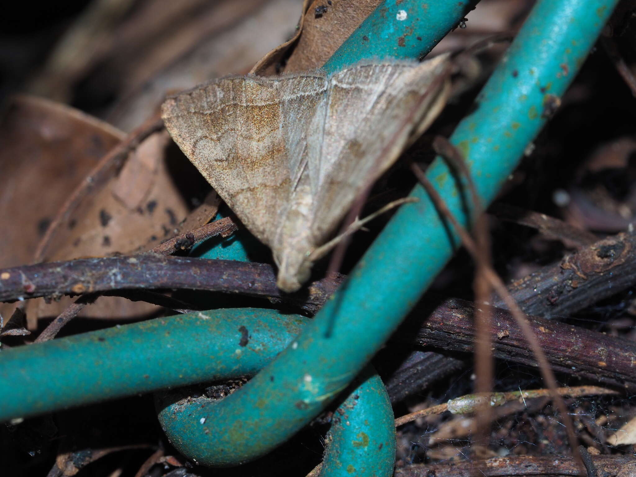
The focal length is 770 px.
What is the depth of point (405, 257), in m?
0.044
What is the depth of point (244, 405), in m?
0.045
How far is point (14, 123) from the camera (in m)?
0.076
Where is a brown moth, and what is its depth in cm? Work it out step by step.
Position in the image: (302, 144)
Endpoints: (208, 180), (447, 93)
Size in pixels = √((447 - 208)² + (180 - 93)²) = 254 px
Actual size ≈ 1.8 cm
Distance = focal length × actual size / size in pixels = 770 × 1.8 / 254 = 5.5 cm
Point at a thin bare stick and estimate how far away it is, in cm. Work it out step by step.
Position in the image: (479, 283)
Endpoints: (446, 138), (486, 436)
Size in pixels = √((486 - 446)² + (436 - 138)²) = 301 px
Actual size ≈ 1.8 cm
Distance = focal length × actual size / size in pixels = 770 × 1.8 / 301 = 4.6 cm
